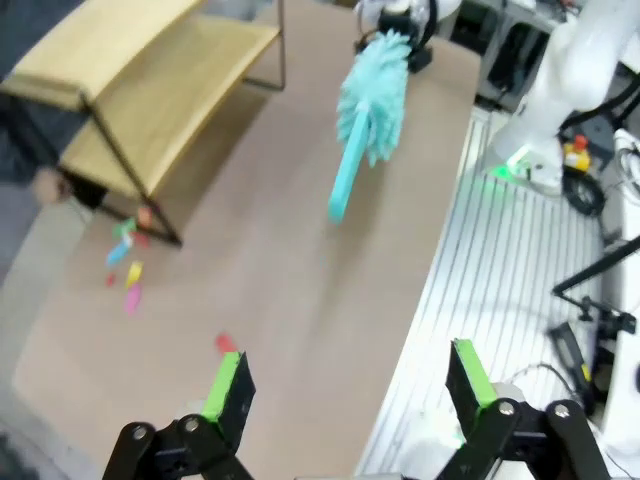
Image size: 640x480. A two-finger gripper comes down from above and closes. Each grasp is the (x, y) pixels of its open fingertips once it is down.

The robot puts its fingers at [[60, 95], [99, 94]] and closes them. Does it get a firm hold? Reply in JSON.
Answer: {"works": false, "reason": "slips"}

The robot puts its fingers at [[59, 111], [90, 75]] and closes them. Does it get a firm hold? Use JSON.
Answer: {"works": true}

